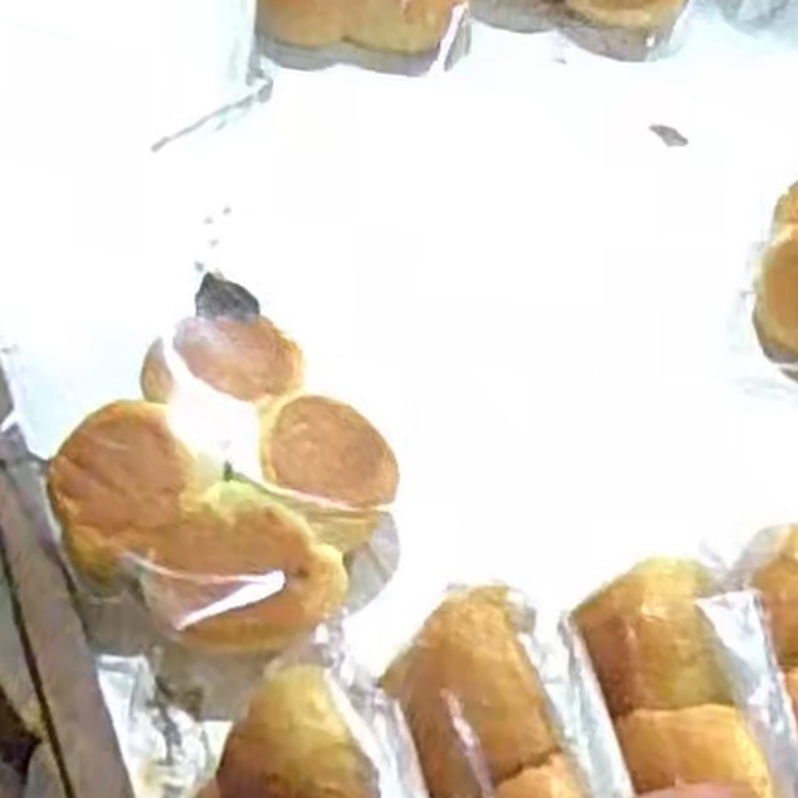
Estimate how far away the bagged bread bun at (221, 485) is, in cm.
44.7
